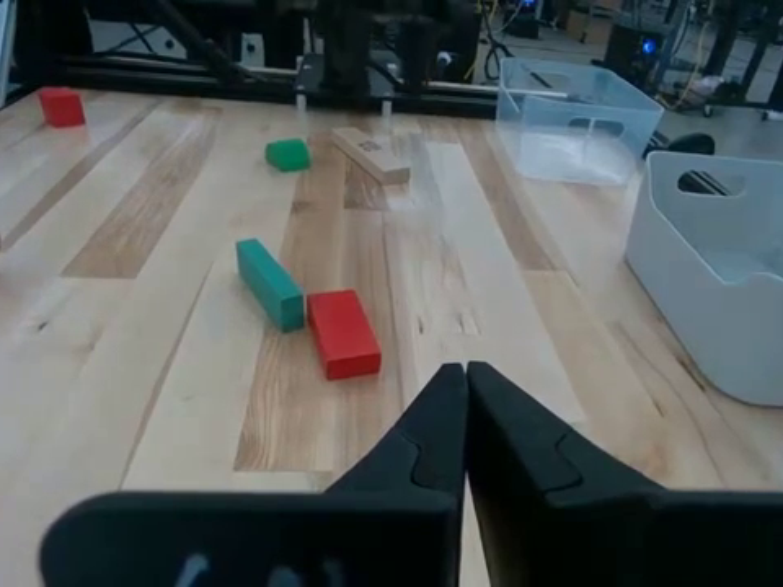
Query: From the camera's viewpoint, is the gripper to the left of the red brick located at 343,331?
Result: No
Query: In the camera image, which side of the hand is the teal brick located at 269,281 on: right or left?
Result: Left
